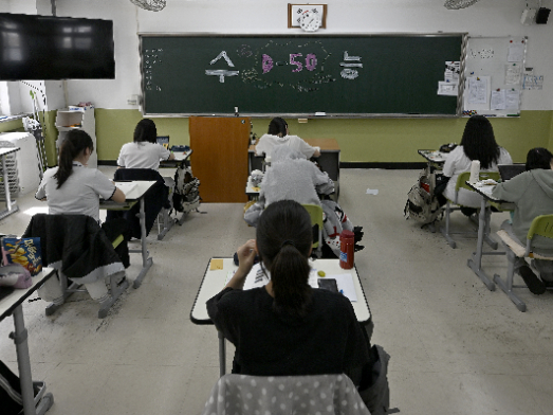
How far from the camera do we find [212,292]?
7.55 ft

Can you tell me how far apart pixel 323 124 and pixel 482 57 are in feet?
8.20

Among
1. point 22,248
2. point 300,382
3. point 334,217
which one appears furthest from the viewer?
point 334,217

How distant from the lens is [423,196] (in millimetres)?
5279

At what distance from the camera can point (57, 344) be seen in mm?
3271

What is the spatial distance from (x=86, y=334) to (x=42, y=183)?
102 centimetres

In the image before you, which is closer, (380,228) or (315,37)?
(380,228)

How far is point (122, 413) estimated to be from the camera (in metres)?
2.63

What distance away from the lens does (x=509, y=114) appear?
7908 millimetres

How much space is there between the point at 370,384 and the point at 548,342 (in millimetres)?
1881

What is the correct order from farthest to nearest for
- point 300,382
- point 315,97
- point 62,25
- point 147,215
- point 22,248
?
1. point 315,97
2. point 62,25
3. point 147,215
4. point 22,248
5. point 300,382

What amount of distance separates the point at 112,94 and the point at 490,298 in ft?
20.7

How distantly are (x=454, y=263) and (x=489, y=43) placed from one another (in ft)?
14.6

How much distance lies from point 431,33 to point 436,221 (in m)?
3.43

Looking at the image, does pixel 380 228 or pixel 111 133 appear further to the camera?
pixel 111 133

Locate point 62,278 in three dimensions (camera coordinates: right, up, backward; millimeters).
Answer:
(-1495, -500, -3738)

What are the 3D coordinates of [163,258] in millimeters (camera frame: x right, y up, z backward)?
(-991, -450, -4663)

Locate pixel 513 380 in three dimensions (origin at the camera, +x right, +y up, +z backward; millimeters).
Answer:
(1290, -941, -2854)

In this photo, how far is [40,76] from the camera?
6.43 m

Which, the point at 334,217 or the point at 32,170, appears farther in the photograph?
the point at 32,170

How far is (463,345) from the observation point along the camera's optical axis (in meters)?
3.21

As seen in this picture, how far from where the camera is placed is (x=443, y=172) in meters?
4.98

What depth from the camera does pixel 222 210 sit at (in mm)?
6081
